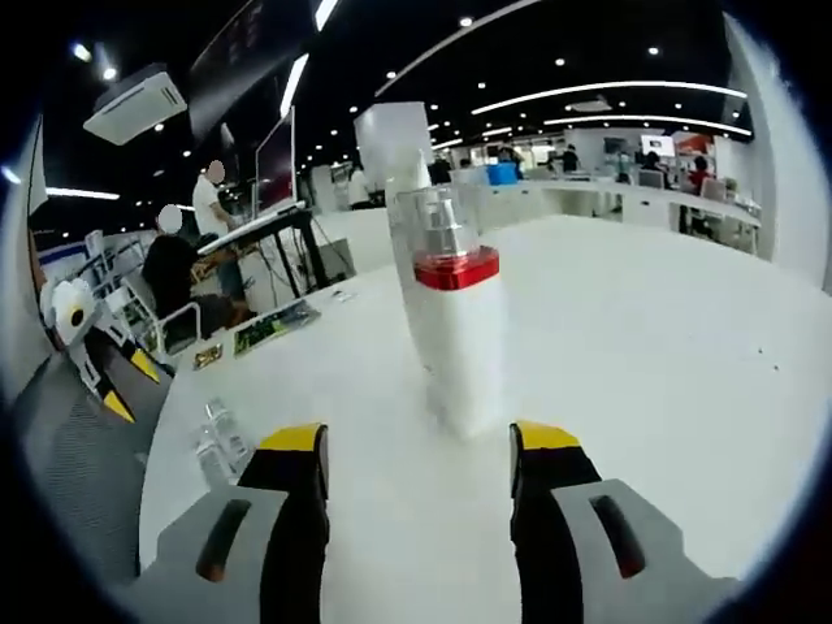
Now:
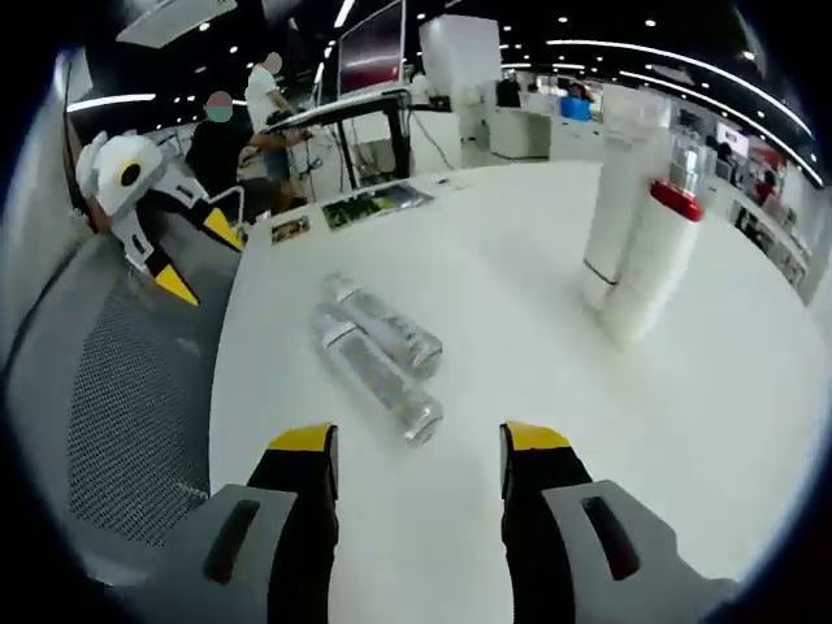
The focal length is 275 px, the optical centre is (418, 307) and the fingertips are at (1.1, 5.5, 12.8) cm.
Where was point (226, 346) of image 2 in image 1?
[155, 458]
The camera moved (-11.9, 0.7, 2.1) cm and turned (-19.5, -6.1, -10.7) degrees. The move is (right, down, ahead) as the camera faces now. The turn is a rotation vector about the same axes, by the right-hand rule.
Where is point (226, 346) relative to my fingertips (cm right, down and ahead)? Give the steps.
Same point in image 1: (155, 458)
Lens distortion: too large to triangulate
Depth ≈ 21.3 cm
Right of the camera ≈ -18.2 cm
Down from the camera ≈ 3.7 cm
From the fingertips = (right, down, depth) − fingertips = (-18.2, 3.7, 21.3) − (1.1, 5.5, 12.8) = (-19.3, -1.8, 8.5) cm
Would the fingertips close on that exact spot? no
